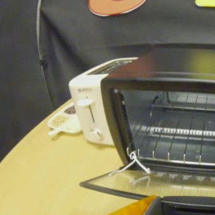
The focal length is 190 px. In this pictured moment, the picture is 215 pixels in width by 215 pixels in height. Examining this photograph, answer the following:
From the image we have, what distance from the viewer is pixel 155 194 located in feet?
0.907

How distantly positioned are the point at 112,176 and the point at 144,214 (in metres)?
0.241

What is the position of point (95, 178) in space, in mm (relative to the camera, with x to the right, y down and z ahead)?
(-35, 152, 357)

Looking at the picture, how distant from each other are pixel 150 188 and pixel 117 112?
0.159 m

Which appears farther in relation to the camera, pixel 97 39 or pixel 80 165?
pixel 97 39

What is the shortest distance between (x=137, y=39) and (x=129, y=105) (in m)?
0.506

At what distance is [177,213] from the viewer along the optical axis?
5.13 inches

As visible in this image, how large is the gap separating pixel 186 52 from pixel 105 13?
52.8cm

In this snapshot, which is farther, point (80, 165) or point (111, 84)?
point (80, 165)

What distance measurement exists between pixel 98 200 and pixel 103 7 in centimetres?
76.4

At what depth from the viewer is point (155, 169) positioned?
29.7 cm

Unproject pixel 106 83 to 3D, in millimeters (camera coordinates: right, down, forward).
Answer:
(-3, -34, 247)

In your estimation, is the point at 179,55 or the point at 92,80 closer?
the point at 179,55

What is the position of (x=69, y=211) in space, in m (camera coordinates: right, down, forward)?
(-0.097, 0.198, 0.301)

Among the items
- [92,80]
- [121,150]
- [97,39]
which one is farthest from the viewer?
[97,39]

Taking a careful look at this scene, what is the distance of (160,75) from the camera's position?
0.732 feet

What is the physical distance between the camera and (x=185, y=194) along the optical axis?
255mm

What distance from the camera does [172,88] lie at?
20.7cm

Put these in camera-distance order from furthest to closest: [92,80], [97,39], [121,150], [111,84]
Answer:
[97,39], [92,80], [121,150], [111,84]

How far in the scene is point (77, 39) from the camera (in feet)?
2.634

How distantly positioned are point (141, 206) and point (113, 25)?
74.2cm

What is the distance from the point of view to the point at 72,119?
0.574 m

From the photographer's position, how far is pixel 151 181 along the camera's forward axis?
30.4 cm
